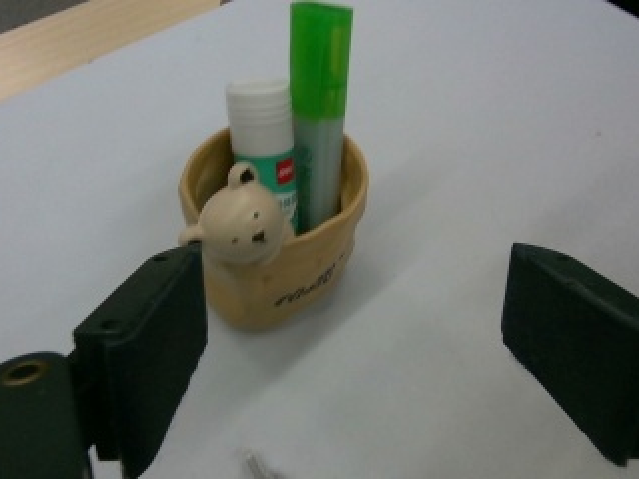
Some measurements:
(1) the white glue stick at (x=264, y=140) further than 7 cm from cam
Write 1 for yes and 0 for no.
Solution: 1
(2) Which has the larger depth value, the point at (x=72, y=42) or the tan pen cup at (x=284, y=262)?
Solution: The more distant is the point at (x=72, y=42).
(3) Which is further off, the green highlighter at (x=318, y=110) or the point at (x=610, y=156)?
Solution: The point at (x=610, y=156), by depth.
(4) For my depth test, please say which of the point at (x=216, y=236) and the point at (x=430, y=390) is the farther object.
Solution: Farther: the point at (x=430, y=390)
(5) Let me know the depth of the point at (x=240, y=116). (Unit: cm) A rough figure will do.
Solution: Around 16 cm.
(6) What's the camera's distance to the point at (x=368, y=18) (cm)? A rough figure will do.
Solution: 36 cm, roughly.
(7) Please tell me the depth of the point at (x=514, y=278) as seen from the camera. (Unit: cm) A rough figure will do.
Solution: Estimated at 9 cm.
